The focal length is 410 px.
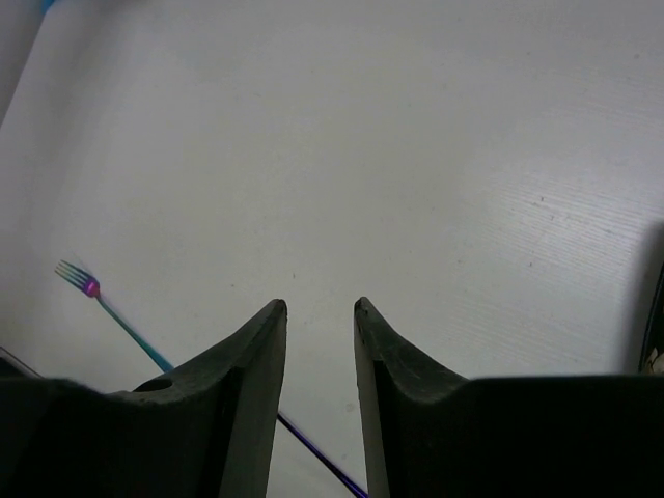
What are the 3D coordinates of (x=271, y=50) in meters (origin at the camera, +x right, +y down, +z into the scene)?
(-0.071, -0.229, 0.463)

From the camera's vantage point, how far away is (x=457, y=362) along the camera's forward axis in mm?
365

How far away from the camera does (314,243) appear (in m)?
0.421

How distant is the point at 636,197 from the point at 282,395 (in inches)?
14.42

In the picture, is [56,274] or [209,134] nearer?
[209,134]

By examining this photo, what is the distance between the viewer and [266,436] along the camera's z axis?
0.106 m

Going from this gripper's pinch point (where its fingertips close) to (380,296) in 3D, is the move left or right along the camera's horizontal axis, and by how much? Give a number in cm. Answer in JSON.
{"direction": "right", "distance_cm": 4.9}

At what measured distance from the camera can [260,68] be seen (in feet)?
1.524

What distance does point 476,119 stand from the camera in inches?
15.04

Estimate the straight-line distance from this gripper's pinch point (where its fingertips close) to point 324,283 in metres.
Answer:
0.264

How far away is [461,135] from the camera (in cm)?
38.5

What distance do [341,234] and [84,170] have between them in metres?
0.368

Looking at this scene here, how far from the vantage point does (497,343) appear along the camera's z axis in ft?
1.170

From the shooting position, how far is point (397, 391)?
0.066 meters

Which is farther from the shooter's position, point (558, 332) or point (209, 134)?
point (209, 134)

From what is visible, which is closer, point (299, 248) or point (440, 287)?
point (440, 287)

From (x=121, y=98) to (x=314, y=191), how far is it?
0.307 meters

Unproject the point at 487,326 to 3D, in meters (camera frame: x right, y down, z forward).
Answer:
(0.135, 0.066, 0.361)

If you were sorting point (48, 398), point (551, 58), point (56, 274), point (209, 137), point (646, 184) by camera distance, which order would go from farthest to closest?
1. point (56, 274)
2. point (209, 137)
3. point (551, 58)
4. point (646, 184)
5. point (48, 398)

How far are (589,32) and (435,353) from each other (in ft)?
1.046

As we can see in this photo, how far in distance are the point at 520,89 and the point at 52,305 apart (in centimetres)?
59.9

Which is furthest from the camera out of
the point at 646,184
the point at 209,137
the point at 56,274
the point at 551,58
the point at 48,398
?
the point at 56,274

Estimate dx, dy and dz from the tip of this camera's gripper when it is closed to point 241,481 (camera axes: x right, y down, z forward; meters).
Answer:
(-0.013, 0.026, -0.069)

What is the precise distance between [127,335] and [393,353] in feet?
1.562

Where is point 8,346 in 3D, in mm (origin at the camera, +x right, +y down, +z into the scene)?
(-435, 126, 542)

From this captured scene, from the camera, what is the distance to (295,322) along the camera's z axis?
419mm

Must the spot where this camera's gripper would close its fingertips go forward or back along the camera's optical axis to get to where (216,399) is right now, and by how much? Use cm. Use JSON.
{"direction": "back", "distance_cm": 8.3}
